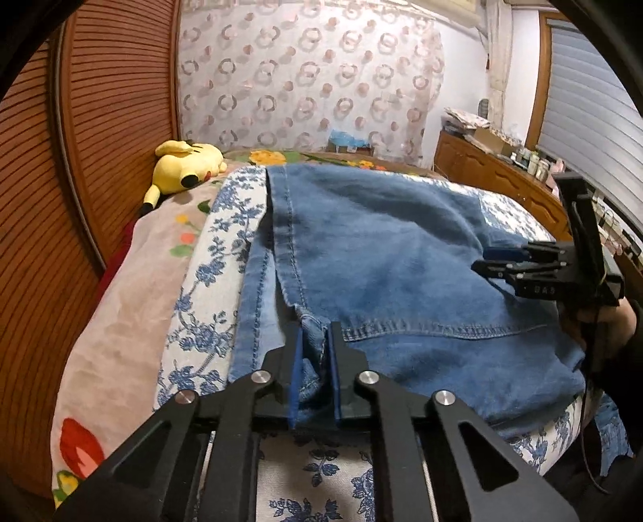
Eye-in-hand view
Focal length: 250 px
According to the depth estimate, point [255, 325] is 14.5 centimeters from the camera.
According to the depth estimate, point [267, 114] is 166.4 centimeters from the camera.
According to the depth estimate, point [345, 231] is 19.0 centimeters from the camera.
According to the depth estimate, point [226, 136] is 173.9 centimeters from the camera.
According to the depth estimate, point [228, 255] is 22.2 centimeters from the camera.
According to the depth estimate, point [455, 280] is 17.9 centimeters from the camera.
